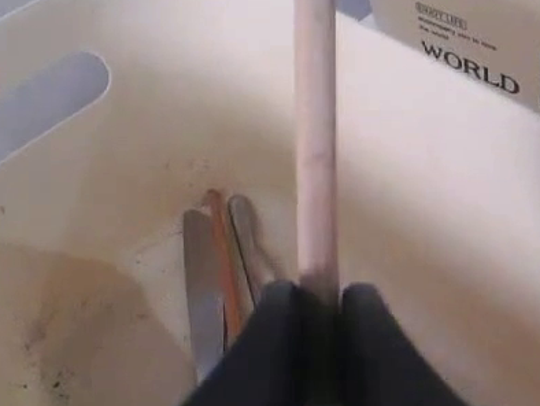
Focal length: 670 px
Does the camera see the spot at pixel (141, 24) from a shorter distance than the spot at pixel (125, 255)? Yes.
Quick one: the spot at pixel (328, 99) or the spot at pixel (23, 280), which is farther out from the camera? The spot at pixel (23, 280).
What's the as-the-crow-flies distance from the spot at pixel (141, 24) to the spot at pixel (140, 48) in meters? 0.011 metres.
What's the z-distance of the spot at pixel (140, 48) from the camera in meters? 0.293 metres.
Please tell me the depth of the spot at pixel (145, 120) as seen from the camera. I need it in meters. 0.319 metres.
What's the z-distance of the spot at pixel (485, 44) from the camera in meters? 0.289 metres.
